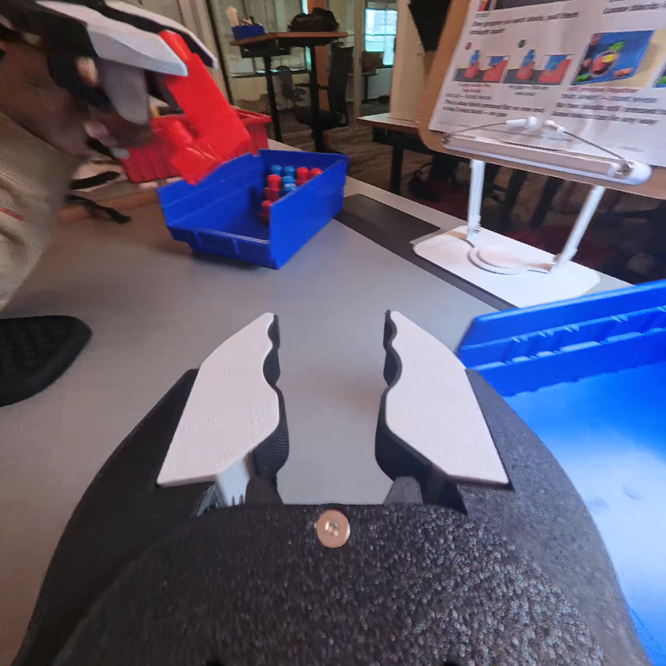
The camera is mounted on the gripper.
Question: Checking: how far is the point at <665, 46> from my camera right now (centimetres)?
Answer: About 22.8 cm.

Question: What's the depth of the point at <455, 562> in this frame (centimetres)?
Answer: The point at <455, 562> sits about 4.5 cm away.

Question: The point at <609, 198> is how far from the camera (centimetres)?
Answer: 237.2 cm from the camera.

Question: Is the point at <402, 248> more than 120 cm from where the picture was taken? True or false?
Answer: false

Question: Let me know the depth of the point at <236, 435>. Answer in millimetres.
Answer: It's roughly 71 mm from the lens.

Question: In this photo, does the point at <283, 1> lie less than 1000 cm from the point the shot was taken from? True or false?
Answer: true

